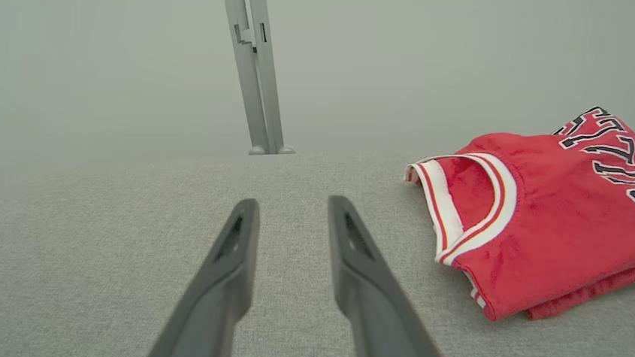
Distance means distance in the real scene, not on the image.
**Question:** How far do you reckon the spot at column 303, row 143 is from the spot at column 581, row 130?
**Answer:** about 0.530 meters

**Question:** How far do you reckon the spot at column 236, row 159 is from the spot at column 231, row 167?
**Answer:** about 0.025 meters

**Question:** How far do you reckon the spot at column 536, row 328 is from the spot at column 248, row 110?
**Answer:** about 0.661 meters

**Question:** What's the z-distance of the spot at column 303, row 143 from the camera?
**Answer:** about 0.818 meters

